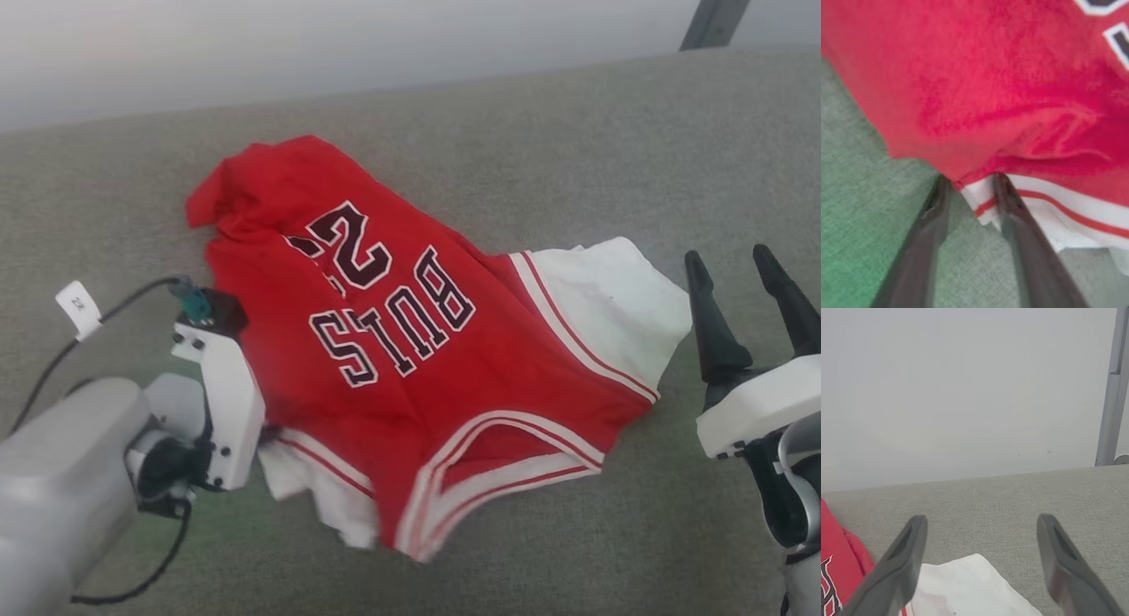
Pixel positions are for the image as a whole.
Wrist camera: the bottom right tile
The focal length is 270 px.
From this vantage point, how far off is the grey upright post near (x=1116, y=389) in mm? Answer in a sentence.
That's 597 mm.
Can you tell if the point at (x=995, y=360) is more than 300 mm away from the camera? (yes/no)
Yes.
Nearer to camera: the point at (x=942, y=489), or the point at (x=1036, y=429)? Answer in a sentence.
The point at (x=942, y=489) is nearer the lens.
From this vantage point, how far off is the point at (x=850, y=536) in mm? Answer in a sentence.
It's roughly 312 mm from the lens.
